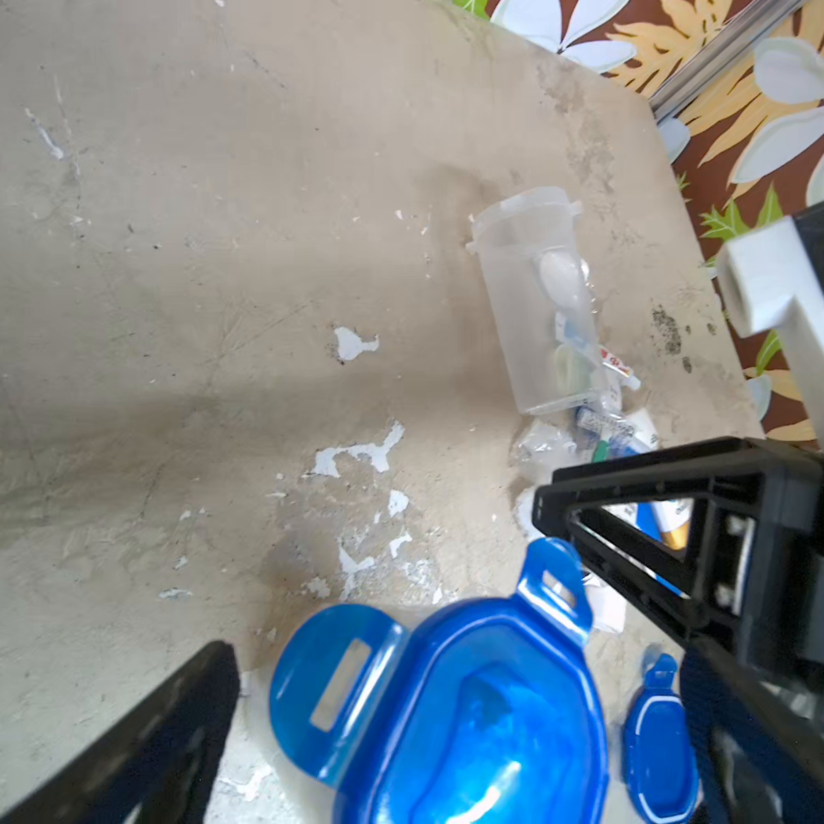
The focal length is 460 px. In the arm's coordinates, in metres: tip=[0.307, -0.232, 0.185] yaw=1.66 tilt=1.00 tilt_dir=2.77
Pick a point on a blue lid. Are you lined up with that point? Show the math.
Blue lid: pixel (659, 765)
Where the gripper would land if lowered vertically: (267, 633)
Error right in the image ≈ 0.295 m
Error up in the image ≈ -0.094 m
Image right, in the arm's axes = (cos(yaw), sin(yaw)) = (cos(1.66), sin(1.66)) = (-0.089, 0.996)
Image up, in the arm's axes = (-sin(yaw), cos(yaw)) = (-0.996, -0.089)
Move = error right × image right + error up × image up = 0.295 × (-0.089, 0.996) + (-0.094) × (-0.996, -0.089) = (0.067, 0.302) m
New position = tip + move = (0.307, -0.232) + (0.067, 0.302) = (0.374, 0.070) m
Length of the move = √(0.067² + 0.302²) = 0.309 m
Lined up (within 0.02 m)? 0.309 ≥ 0.02, so no
